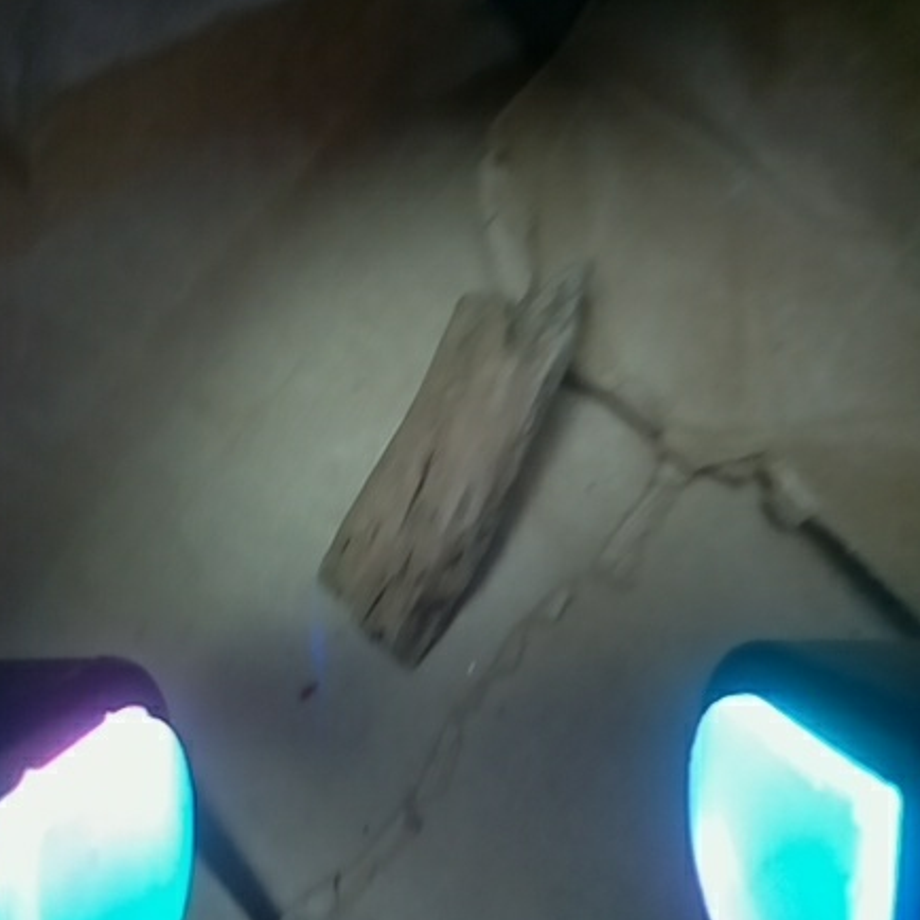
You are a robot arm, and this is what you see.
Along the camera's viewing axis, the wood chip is 4 in out.
